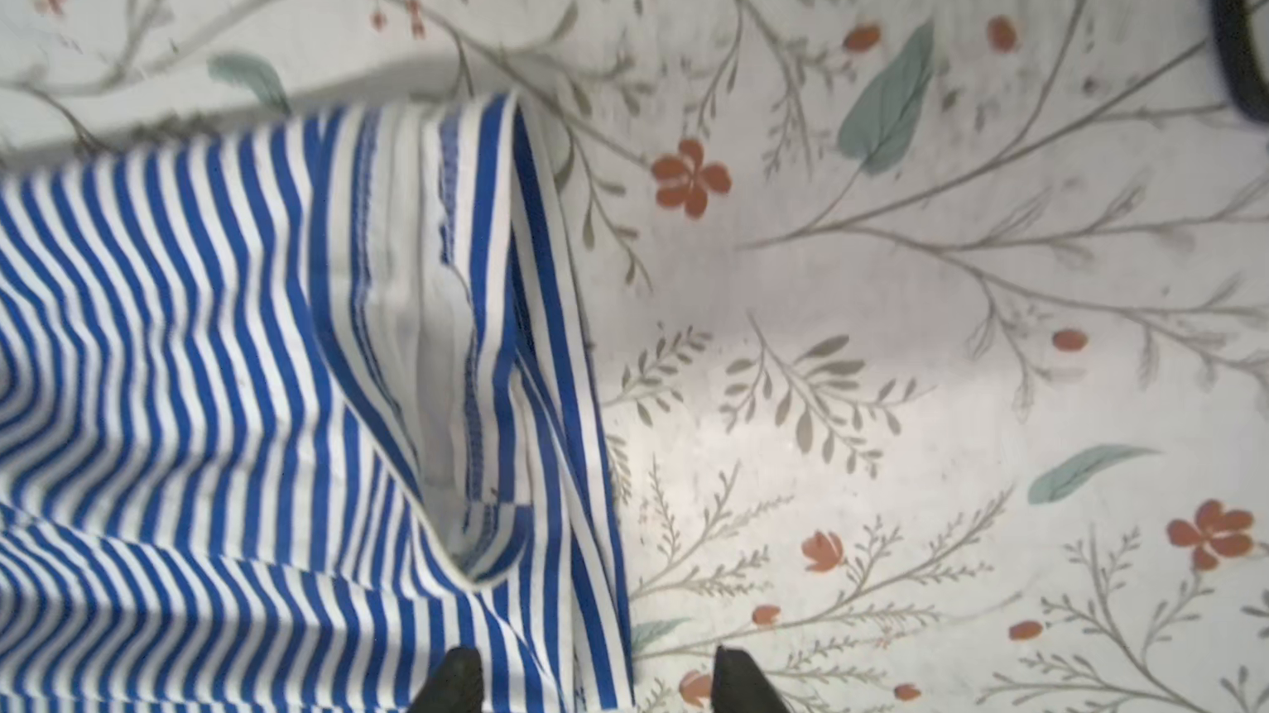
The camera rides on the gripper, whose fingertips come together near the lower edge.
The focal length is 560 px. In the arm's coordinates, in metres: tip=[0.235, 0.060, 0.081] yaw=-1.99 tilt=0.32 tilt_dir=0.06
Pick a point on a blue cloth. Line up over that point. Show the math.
Blue cloth: at (209, 466)
Spot straight below the gripper: (628, 502)
Error right in the image ≈ -0.125 m
Error up in the image ≈ 0.008 m
Image right, in the arm's axes = (cos(yaw), sin(yaw)) = (cos(-1.99), sin(-1.99)) = (-0.407, -0.913)
Image up, in the arm's axes = (-sin(yaw), cos(yaw)) = (0.913, -0.407)
Move = error right · image right + error up · image up = -0.125 · (-0.407, -0.913) + 0.008 · (0.913, -0.407) = (0.058, 0.111) m
New position = tip + move = (0.235, 0.060) + (0.058, 0.111) = (0.293, 0.171) m
Distance to move = √(0.058² + 0.111²) = 0.125 m
Lined up already (within 0.02 m)? 0.125 ≥ 0.02, so no
